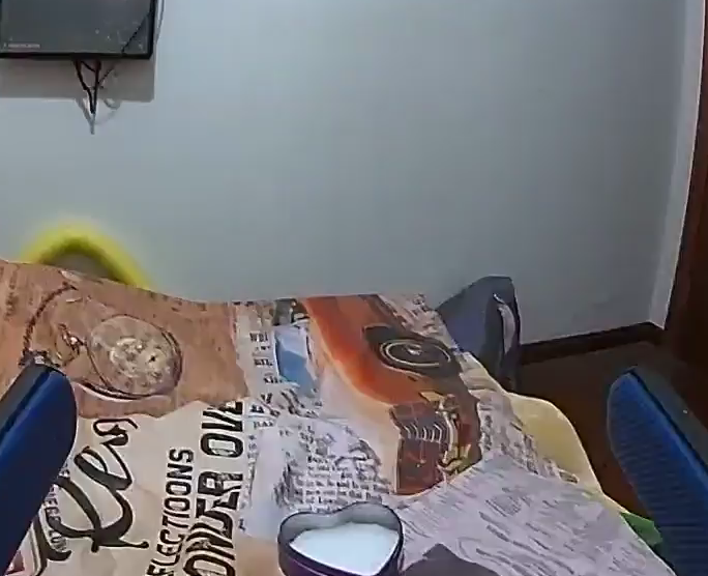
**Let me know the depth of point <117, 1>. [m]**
About 1.31 m.

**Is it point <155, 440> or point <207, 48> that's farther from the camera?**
Point <207, 48>.

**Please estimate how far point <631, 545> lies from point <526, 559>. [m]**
About 0.11 m.

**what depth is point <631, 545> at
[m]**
About 0.51 m.

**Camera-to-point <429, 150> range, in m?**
About 1.80 m.

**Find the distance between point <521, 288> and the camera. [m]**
About 2.10 m.

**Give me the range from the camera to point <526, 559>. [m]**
About 0.49 m.

